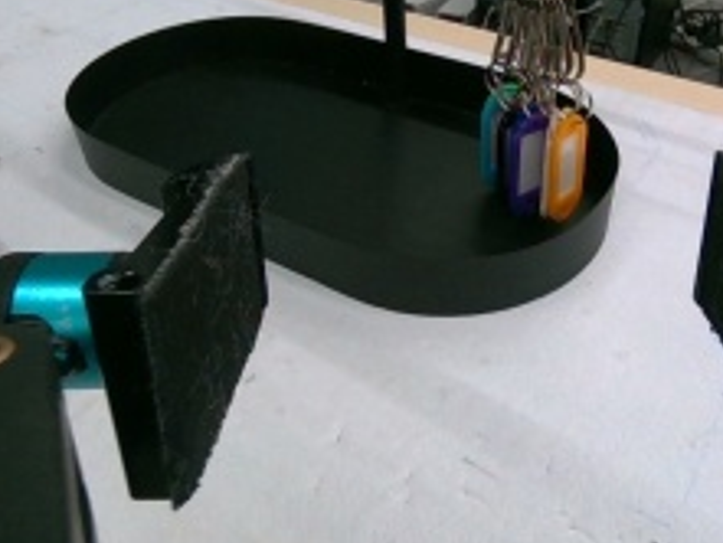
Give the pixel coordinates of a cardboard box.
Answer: Not in the image.
How far is it from the surface at [50, 165] over to the surface at [417, 430], in centimeters? Round it. Say it as you would aloud.
Answer: Twenty-six centimetres.
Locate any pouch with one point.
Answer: Not found.
For this image, determine the depth of the surface at [400, 240]. Answer in centimeters. Round it. Say it as you would aloud.
Answer: Thirty-two centimetres.
